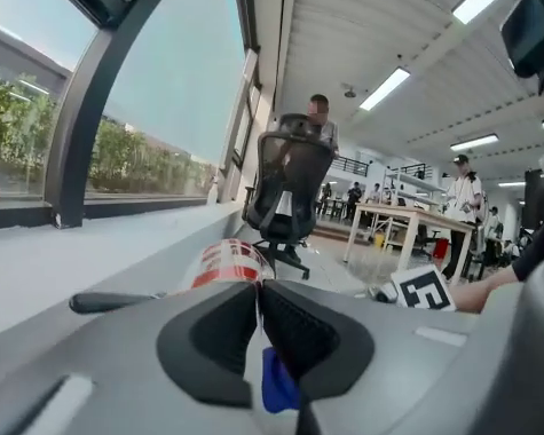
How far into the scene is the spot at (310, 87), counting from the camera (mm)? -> 2852 millimeters.
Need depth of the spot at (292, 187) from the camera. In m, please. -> 1.110 meters.
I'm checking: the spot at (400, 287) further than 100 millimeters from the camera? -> Yes.
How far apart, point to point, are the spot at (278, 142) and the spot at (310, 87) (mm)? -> 2847 millimeters.
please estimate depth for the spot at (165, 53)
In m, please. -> 0.499 meters.
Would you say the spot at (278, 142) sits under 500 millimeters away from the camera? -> No.
